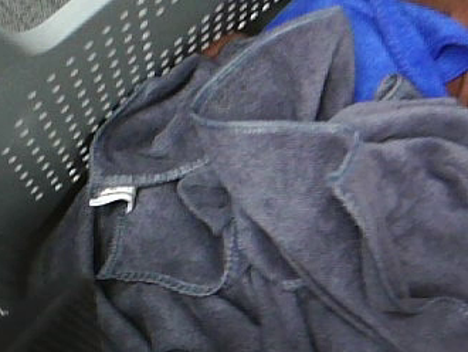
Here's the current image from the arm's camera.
Is the gripper currently to the right of the cloth seen at (404, 39), so that it must move left? (Y/N)
N.
Report the distance the cloth seen at (404, 39) lies ahead of the fingertips along the gripper's heading. Use cm.
28.6 cm.
